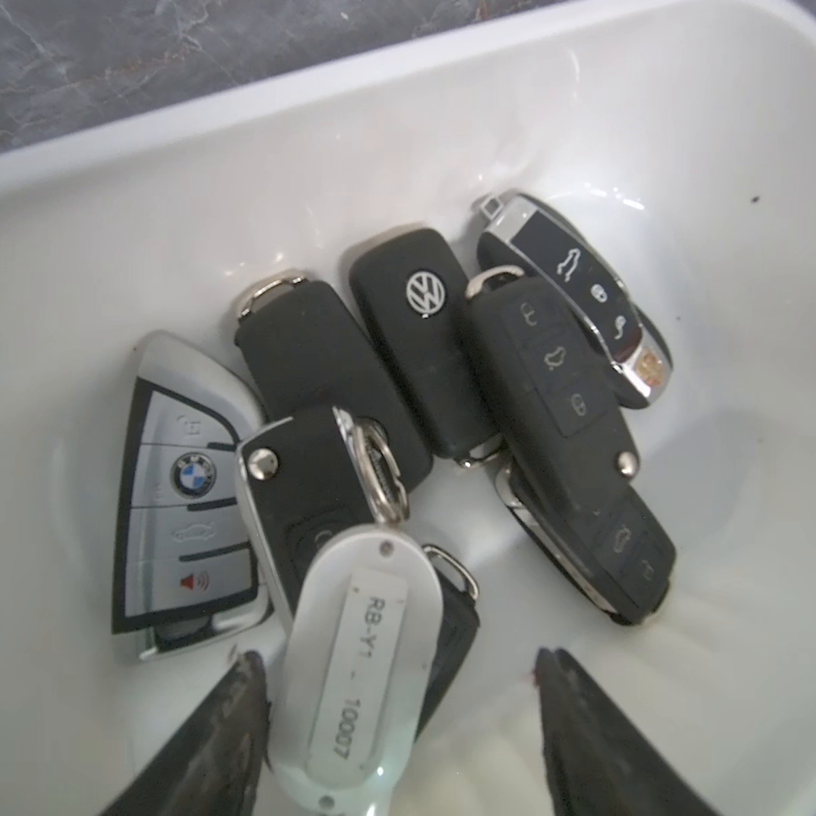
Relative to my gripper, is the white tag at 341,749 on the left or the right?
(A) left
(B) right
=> A
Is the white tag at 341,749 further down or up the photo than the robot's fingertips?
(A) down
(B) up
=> A
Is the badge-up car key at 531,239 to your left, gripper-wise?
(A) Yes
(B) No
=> B
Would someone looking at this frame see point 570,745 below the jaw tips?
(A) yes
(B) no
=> A
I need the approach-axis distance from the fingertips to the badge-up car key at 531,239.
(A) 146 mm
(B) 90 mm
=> B
